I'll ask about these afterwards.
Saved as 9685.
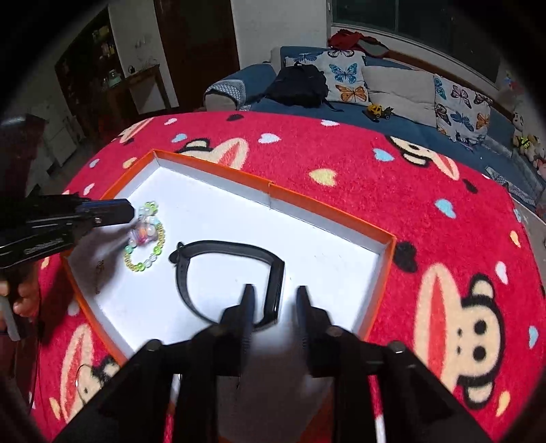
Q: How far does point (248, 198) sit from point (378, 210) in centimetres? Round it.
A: 13
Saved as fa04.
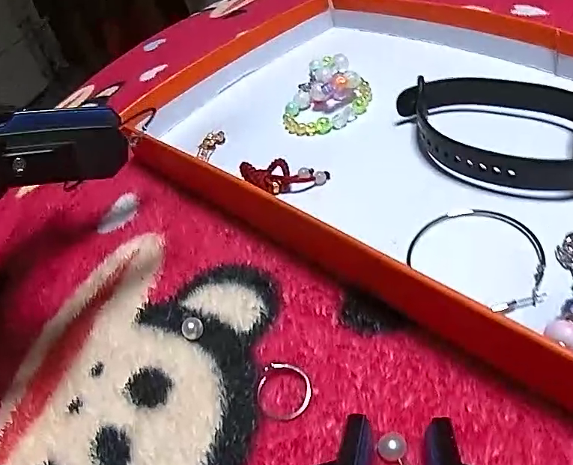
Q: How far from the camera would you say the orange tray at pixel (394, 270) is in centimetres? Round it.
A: 12
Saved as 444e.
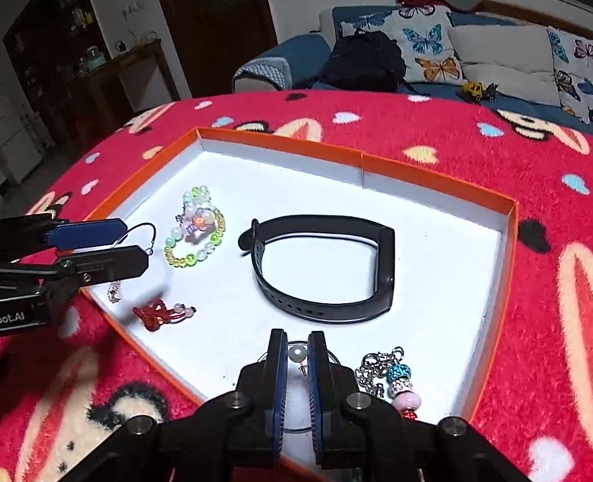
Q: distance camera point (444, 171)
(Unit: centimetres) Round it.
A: 23
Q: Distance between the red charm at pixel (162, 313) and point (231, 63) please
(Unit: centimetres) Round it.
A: 233
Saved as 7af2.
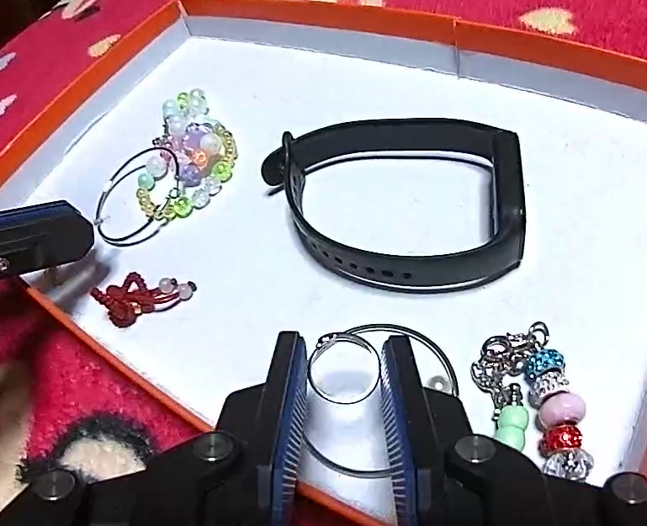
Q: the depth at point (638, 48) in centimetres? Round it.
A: 21
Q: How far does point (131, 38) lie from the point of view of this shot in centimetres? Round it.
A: 27
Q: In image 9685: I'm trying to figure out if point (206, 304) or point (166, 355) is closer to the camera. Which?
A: point (166, 355)
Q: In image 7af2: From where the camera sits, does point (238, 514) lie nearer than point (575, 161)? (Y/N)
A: Y
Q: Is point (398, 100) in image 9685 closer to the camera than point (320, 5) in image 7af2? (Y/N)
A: N
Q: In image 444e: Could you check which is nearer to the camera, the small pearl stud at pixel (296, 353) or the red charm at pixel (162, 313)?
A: small pearl stud
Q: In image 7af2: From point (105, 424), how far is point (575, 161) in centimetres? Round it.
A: 20
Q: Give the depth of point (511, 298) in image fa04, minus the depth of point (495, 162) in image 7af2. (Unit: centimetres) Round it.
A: -3
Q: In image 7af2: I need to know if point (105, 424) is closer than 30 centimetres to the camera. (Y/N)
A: Y
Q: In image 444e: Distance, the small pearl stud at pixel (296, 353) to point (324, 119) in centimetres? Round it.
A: 28
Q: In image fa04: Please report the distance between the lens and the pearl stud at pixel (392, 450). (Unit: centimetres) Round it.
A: 11
